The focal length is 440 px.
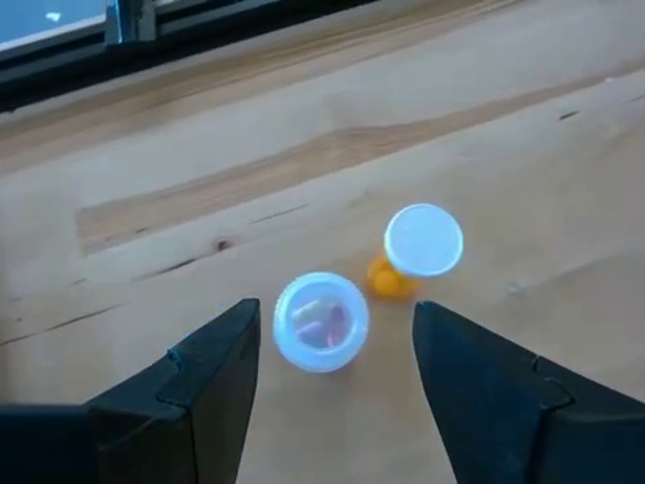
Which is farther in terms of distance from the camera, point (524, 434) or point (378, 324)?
point (378, 324)

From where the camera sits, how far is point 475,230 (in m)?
0.216

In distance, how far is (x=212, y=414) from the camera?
0.065 m

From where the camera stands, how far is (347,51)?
0.245 m

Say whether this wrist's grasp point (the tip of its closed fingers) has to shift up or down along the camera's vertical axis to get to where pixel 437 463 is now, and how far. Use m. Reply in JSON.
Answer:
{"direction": "down", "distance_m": 0.073}

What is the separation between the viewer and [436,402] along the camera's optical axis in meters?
0.093

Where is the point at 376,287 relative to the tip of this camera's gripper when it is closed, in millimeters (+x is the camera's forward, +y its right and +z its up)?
(90, 19, -1)

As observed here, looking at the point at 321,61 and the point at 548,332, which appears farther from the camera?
the point at 321,61

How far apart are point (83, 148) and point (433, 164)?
180mm

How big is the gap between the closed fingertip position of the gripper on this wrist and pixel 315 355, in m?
0.060

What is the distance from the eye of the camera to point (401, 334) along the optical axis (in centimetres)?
19.9

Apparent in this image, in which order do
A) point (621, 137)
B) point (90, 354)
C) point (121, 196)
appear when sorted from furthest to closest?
point (621, 137), point (121, 196), point (90, 354)

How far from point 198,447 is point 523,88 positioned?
0.822 feet

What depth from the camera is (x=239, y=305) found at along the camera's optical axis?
100 mm

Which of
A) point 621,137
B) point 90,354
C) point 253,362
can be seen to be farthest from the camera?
point 621,137

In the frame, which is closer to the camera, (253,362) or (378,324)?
(253,362)

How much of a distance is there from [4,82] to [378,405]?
23.8cm

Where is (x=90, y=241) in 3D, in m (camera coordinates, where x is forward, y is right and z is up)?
(0.204, -0.111, 0.000)

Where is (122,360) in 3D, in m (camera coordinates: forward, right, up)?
(0.189, -0.089, -0.053)

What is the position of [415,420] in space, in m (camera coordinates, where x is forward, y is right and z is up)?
(0.189, 0.040, -0.077)

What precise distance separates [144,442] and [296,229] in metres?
0.171

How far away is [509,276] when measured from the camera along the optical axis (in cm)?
21.0

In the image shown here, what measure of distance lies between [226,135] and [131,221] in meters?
0.065

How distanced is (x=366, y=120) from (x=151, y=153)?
0.371 feet

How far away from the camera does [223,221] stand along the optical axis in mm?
211

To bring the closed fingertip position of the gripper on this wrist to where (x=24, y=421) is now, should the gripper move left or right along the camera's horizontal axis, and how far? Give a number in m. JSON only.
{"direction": "left", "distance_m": 0.029}

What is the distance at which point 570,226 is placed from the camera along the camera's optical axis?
0.220 meters
